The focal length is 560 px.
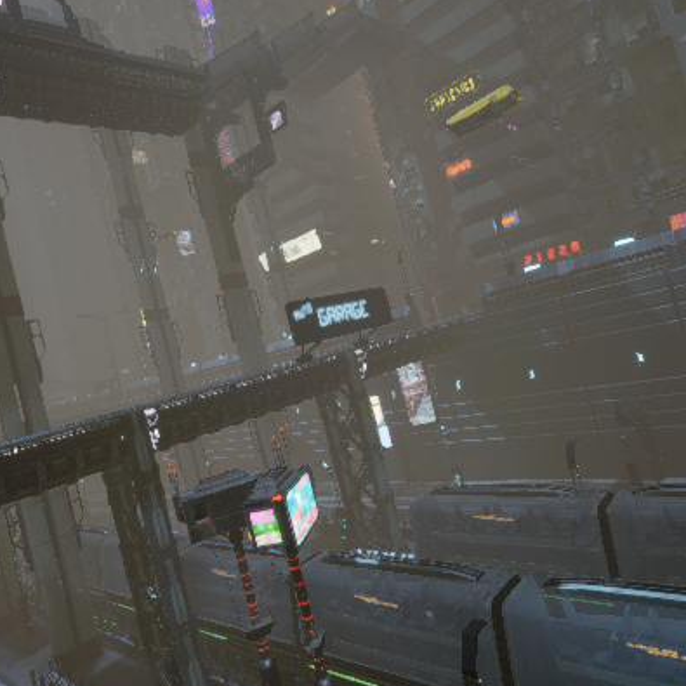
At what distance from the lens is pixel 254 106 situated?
116ft

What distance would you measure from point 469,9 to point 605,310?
28.9 meters

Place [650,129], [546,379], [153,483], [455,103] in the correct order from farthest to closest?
[455,103]
[650,129]
[546,379]
[153,483]

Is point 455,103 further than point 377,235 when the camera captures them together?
No

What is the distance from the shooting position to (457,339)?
40894mm

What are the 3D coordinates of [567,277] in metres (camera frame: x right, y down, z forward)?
(14.16, -4.32, 36.81)

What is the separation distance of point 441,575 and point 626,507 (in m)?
8.20

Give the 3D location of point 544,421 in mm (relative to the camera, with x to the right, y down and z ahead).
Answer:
(13394, 5187, 39025)

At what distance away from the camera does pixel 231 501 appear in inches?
647

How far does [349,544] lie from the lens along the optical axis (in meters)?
35.1

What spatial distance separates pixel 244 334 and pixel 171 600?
2021cm

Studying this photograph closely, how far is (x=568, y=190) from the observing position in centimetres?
4739

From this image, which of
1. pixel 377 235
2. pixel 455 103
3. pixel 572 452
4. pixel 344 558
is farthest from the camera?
pixel 377 235

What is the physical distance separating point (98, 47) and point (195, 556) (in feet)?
86.7

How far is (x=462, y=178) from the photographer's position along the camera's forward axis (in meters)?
50.1

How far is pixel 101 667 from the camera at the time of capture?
88.8 feet

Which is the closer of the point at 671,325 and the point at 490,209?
the point at 671,325

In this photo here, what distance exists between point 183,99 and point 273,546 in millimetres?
28039

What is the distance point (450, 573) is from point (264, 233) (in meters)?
45.0

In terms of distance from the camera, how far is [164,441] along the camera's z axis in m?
22.2

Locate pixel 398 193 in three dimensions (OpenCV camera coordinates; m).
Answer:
(5.26, -14.90, 55.22)

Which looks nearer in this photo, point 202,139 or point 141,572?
point 141,572

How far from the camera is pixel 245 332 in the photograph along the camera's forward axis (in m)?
38.7
